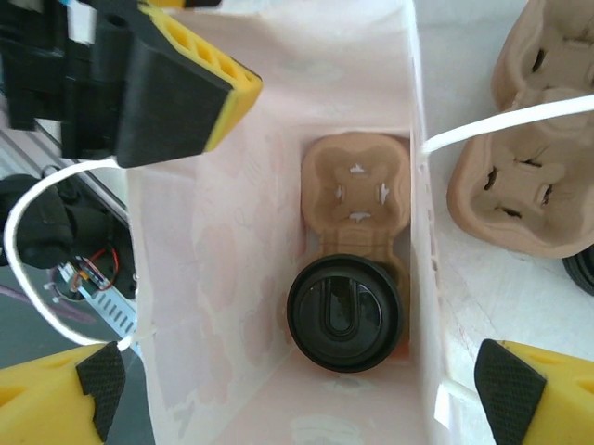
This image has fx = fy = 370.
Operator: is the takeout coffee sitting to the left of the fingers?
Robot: no
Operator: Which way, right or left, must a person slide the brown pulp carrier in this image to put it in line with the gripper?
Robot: left
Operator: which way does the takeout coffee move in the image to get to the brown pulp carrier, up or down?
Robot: up
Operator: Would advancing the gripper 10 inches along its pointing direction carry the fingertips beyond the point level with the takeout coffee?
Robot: yes
